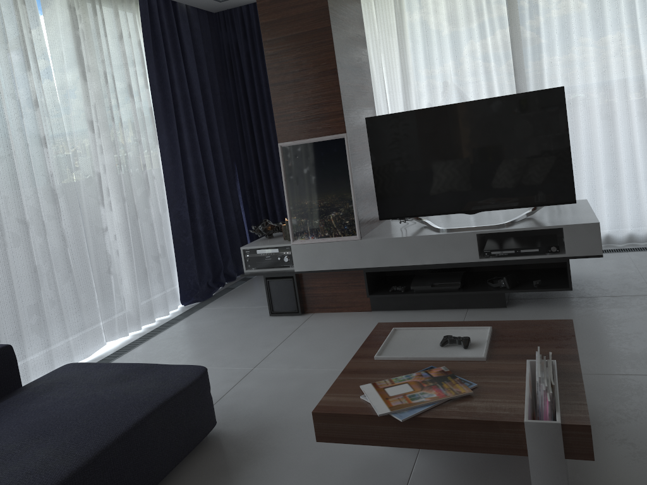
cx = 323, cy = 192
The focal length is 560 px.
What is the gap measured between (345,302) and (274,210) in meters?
1.92

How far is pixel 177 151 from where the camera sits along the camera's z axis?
4644 mm

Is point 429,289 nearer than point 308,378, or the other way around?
point 308,378

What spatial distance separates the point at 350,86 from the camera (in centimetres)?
382

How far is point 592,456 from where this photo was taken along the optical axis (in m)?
1.47

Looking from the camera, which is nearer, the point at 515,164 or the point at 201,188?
the point at 515,164

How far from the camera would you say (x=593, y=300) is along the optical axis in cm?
335

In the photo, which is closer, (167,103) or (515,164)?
(515,164)

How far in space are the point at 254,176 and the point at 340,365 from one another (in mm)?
2915

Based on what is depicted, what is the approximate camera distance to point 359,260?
144 inches

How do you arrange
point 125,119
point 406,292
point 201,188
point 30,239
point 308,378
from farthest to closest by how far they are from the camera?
point 201,188 > point 125,119 > point 406,292 > point 30,239 > point 308,378

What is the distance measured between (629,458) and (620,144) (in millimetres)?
3178

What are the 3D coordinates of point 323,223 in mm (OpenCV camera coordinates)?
(-2, 205, 3746)

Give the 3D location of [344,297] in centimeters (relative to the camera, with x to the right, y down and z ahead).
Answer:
(14, 72, 381)

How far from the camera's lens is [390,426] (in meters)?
1.67

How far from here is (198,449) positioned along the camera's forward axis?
2294 millimetres

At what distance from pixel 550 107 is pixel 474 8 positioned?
1.71 meters

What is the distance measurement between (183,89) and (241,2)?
1.04 metres

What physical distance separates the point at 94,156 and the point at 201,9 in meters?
2.08

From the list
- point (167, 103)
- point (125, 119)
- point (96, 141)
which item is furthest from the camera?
point (167, 103)

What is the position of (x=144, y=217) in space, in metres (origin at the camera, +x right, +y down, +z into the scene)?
(-1.37, 0.19, 4.27)

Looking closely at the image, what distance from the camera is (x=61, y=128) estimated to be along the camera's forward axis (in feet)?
11.8

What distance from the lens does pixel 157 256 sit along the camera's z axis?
431 cm
